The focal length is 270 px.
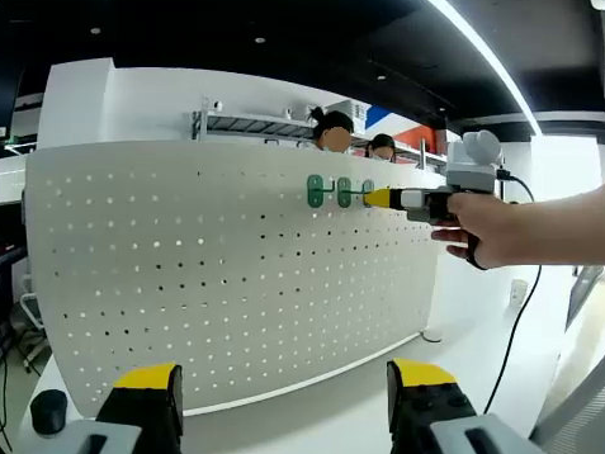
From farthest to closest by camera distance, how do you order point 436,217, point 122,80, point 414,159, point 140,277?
point 414,159 > point 122,80 > point 436,217 > point 140,277

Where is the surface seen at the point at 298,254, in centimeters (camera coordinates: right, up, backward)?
(-0.5, -3.7, -36.3)

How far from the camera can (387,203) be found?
340 mm

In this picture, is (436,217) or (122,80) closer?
(436,217)

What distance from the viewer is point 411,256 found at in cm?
50.0

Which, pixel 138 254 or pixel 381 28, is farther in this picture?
pixel 381 28

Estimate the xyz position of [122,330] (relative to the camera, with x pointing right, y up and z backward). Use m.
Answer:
(-0.210, -0.120, -0.246)

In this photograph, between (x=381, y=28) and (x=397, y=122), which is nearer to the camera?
(x=381, y=28)

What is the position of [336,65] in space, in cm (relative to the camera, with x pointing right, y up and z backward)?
(44.5, 195.2, -280.5)

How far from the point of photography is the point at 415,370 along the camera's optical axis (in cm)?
9.2

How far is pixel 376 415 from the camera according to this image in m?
0.315

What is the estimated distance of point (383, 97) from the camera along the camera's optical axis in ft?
11.614

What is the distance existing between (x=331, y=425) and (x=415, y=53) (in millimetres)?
3499

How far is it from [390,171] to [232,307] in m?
0.333

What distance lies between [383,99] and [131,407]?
4.274 m

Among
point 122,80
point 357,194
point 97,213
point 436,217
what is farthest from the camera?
point 122,80

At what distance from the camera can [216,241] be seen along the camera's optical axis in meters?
0.300

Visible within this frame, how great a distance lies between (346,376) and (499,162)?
16.30 inches

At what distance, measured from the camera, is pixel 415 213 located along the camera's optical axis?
0.332 meters

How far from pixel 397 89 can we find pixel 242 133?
7.630 feet

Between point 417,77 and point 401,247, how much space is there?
3610 mm

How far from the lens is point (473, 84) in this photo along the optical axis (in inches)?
117.28

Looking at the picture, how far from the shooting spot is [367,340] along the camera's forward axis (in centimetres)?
46.1
